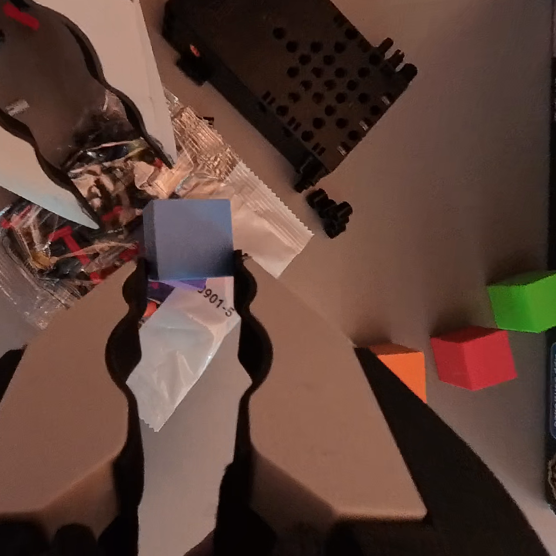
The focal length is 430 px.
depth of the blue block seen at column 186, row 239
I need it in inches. 5.2 in.
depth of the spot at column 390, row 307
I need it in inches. 9.9 in.
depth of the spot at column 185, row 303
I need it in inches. 8.1 in.
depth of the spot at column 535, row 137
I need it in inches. 11.0 in.
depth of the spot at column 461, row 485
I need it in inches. 2.8 in.
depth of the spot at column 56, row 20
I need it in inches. 7.7 in.
